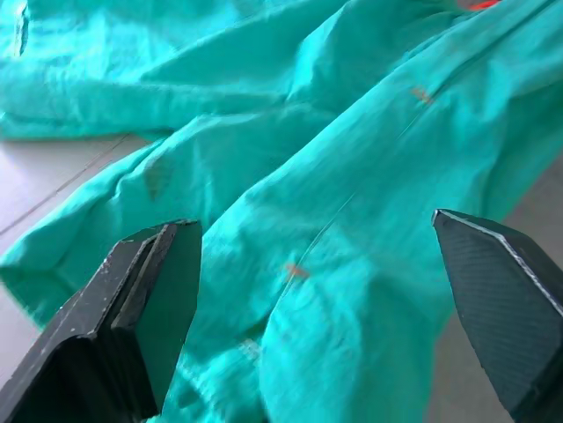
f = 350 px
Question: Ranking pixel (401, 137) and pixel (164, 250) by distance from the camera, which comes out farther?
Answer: pixel (401, 137)

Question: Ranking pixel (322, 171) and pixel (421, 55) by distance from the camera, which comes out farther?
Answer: pixel (421, 55)

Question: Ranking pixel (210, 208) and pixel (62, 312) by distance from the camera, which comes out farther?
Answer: pixel (210, 208)

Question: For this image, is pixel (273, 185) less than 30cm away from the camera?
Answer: Yes

